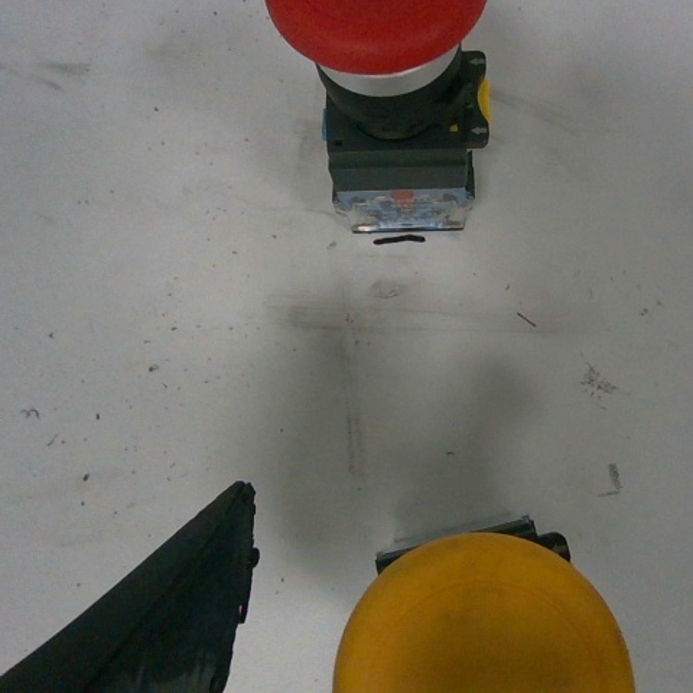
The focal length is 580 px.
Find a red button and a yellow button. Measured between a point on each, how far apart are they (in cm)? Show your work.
Red button: at (361, 36), depth ≈ 9.3 cm
Yellow button: at (477, 612), depth ≈ 7.1 cm
Difference across the image ≈ 8.6 cm
Depth difference = 9.3 - 7.1 = 2.2 cm
Total distance = √(difference across the image² + depth difference²) = √(8.6² + 2.2²) = 8.9 cm
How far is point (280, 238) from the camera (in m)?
0.163
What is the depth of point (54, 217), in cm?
16.7
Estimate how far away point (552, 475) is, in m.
0.147
